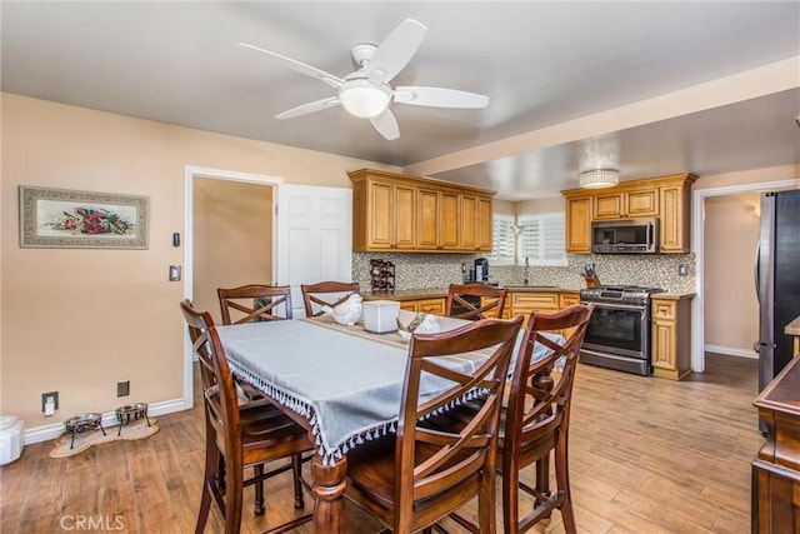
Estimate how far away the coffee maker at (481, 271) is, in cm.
562.5
